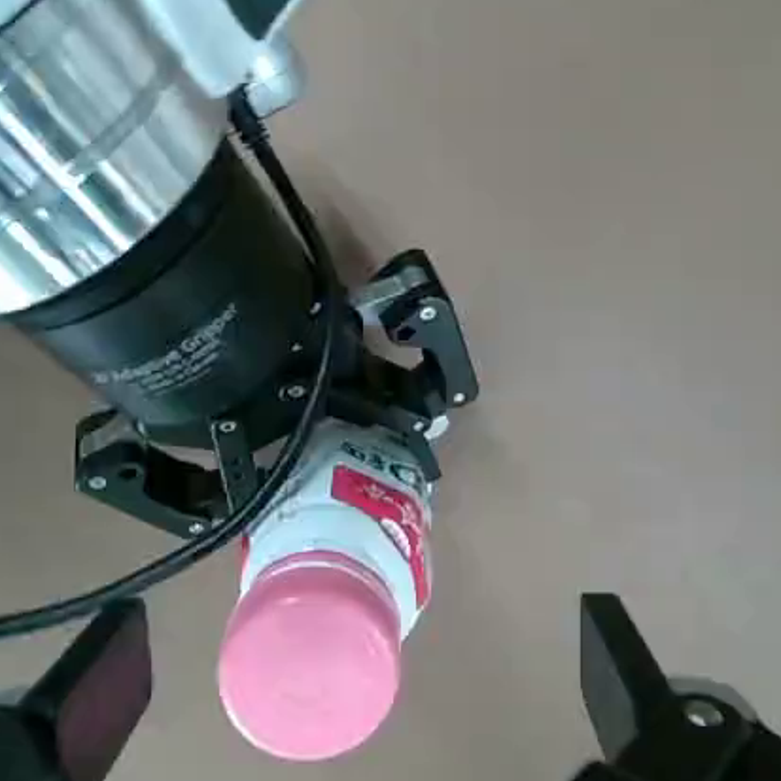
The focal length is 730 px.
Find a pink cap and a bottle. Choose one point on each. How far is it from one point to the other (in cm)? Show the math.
Pink cap: pixel (309, 653), depth ≈ 16.4 cm
Bottle: pixel (335, 575), depth ≈ 17.4 cm
Gap in the image plane ≈ 1.5 cm
Depth gap = 17.4 - 16.4 = 1.0 cm
Total distance = √(gap in the image plane² + depth gap²) = √(1.5² + 1.0²) = 1.8 cm
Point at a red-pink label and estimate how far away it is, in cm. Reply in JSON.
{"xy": [394, 509], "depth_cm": 22.1}
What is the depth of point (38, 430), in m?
0.354
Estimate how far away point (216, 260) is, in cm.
18.4
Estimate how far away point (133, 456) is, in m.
0.240
